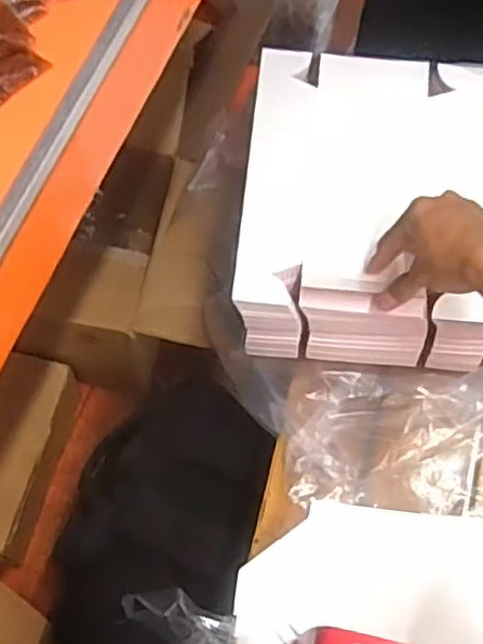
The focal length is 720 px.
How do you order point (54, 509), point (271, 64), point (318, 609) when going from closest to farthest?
point (318, 609)
point (271, 64)
point (54, 509)

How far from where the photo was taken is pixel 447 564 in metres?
0.626

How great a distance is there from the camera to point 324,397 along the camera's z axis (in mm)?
707

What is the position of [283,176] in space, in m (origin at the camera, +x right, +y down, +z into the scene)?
(0.042, -0.135, 0.726)

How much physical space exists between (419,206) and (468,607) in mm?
345

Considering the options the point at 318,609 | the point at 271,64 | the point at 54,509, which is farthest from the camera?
the point at 54,509

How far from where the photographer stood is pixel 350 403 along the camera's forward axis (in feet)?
2.301

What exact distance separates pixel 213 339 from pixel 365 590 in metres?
0.345

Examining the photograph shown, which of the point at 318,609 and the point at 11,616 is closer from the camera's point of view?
the point at 318,609

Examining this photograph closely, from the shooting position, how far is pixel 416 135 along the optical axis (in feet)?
2.465

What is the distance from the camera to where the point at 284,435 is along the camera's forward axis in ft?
2.247

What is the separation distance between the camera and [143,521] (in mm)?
749

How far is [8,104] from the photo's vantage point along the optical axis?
0.415 metres

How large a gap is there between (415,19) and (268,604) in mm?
706

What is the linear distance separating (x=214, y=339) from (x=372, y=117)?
287 millimetres

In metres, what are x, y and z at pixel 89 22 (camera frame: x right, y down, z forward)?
(-0.086, -0.166, 0.446)

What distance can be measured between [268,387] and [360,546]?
0.183 metres

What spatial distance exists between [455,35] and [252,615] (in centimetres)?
69.8

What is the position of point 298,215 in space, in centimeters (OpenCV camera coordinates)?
(5.5, -9.6, 70.7)

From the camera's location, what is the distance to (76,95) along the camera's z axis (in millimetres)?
419

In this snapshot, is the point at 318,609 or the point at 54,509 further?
the point at 54,509

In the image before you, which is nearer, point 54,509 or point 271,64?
point 271,64

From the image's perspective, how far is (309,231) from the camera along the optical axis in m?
0.698
